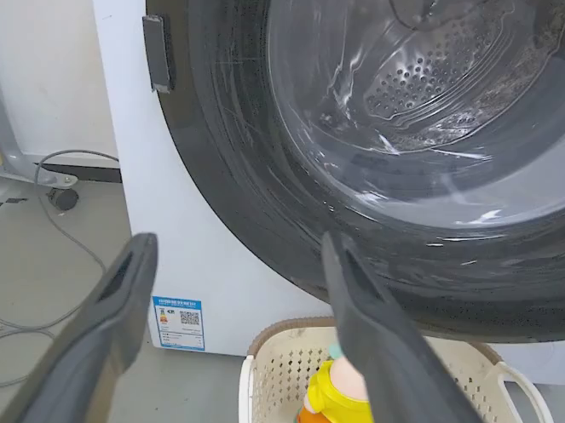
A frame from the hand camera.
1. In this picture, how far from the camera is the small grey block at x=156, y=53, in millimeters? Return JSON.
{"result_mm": 348}
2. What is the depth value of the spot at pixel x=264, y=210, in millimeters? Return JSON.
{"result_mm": 434}
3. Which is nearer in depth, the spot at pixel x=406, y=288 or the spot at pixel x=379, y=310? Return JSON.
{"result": "spot at pixel x=379, y=310"}
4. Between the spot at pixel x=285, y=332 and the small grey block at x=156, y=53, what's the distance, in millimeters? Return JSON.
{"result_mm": 353}
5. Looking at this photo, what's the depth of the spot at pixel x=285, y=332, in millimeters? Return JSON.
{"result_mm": 522}
